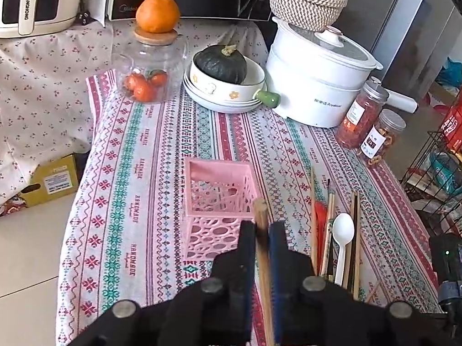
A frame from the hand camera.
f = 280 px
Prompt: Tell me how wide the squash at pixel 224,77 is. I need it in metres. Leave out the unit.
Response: 0.102

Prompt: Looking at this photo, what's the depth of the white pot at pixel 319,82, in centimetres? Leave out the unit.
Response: 51.3

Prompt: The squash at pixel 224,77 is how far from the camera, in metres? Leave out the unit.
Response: 0.490

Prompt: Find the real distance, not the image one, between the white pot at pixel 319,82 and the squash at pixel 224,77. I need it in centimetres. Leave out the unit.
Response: 17.9

